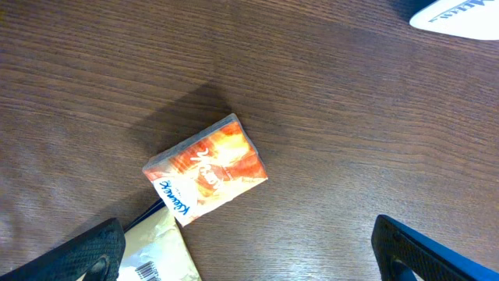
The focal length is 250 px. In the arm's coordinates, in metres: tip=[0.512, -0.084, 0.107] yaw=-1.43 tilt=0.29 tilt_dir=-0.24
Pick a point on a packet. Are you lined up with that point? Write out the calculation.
Packet: pixel (210, 168)
Spot straight below the gripper: (235, 167)
Offset right in the image ≈ -0.016 m
Offset up in the image ≈ 0.000 m
Image right, in the arm's axes = (cos(yaw), sin(yaw)) = (cos(-1.43), sin(-1.43)) = (0.140, -0.990)
Image up, in the arm's axes = (-sin(yaw), cos(yaw)) = (0.990, 0.140)
Move = offset right * image right + offset up * image up = -0.016 * (0.140, -0.990) + 0.000 * (0.990, 0.140) = (-0.002, 0.016) m
Goal = tip + move = (0.512, -0.084) + (-0.002, 0.016) = (0.510, -0.068) m
Distance to move = sqrt((-0.002)^2 + 0.016^2) = 0.016 m
Lined up (within 0.02 m)? 0.016 < 0.02, so yes
